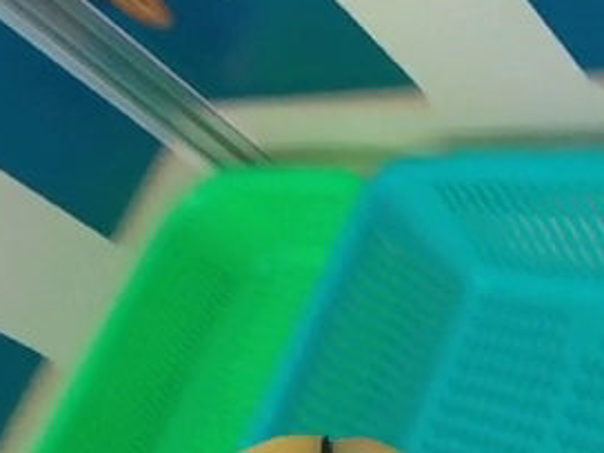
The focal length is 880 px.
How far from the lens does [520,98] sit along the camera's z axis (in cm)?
52.1

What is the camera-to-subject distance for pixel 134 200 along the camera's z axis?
761mm

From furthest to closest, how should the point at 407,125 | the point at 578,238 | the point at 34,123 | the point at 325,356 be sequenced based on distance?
the point at 34,123
the point at 407,125
the point at 325,356
the point at 578,238

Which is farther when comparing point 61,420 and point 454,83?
point 61,420

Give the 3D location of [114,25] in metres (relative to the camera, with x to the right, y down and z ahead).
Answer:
(-0.150, -0.161, 0.692)

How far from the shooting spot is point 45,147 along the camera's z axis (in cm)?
70.5

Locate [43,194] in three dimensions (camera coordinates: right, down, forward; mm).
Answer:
(-208, -27, 707)

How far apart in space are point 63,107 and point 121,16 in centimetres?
9.4

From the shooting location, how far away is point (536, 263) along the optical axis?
568 mm

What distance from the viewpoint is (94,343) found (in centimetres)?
72.7

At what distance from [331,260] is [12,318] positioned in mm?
284

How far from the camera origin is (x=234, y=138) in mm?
785

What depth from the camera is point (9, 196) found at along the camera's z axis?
2.263 feet

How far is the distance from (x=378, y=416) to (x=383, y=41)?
24.0cm

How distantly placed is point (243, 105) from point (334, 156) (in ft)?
0.286

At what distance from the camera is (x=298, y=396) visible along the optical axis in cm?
54.2

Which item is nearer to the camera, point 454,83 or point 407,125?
point 454,83

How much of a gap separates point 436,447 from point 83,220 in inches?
13.66

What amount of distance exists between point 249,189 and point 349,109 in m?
0.128

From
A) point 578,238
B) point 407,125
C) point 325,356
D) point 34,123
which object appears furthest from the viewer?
point 34,123

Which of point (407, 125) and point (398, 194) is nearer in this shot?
point (398, 194)

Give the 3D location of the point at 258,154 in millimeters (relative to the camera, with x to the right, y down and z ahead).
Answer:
(-39, -67, 800)

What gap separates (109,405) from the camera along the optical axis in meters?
0.730
